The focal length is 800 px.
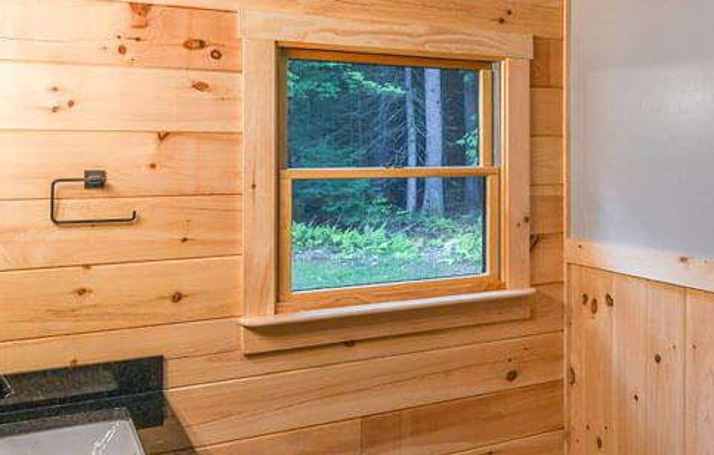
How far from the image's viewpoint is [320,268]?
106 inches

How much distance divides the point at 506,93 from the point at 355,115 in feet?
1.79

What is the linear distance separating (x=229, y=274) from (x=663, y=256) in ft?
4.33

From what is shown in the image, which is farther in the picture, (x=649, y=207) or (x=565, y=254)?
(x=565, y=254)

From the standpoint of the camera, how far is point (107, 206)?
241cm

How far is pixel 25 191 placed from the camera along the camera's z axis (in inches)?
92.1

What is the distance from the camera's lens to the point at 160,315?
8.13 feet

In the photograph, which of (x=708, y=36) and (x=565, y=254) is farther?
(x=565, y=254)

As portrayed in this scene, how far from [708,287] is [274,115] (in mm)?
1390

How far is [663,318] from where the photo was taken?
2425 mm

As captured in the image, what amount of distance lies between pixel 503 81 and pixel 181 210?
1.16 meters

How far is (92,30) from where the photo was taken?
235 cm

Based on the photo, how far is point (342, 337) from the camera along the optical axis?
2.65m

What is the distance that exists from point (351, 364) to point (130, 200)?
84 cm

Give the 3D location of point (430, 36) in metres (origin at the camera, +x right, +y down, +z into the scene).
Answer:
(0.25, -0.64, 2.63)

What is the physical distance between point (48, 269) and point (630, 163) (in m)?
1.73

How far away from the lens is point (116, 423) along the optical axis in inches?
89.7

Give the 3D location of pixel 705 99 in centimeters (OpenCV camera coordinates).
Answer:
(101, -37, 216)

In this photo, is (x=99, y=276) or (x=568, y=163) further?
(x=568, y=163)

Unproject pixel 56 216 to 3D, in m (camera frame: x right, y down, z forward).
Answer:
(-0.77, -0.04, 2.36)

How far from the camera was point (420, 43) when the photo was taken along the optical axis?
2621 millimetres
